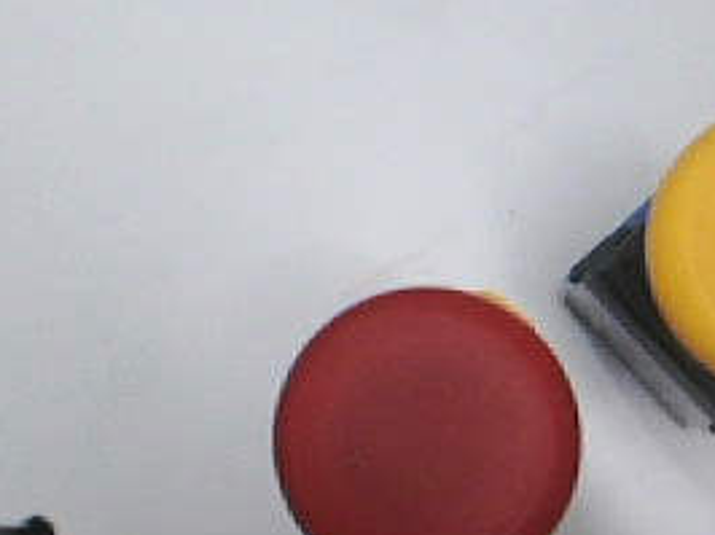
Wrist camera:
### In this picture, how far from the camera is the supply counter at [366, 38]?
About 9.7in.

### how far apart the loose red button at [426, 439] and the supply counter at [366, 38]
About 4.2in.

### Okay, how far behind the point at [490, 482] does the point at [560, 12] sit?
About 3.4in.

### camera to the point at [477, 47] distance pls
About 9.7in.

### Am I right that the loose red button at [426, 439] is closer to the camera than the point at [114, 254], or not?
Yes.

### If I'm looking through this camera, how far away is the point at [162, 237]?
About 9.5in.

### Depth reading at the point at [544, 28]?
About 9.7in.

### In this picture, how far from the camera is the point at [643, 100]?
About 9.5in.

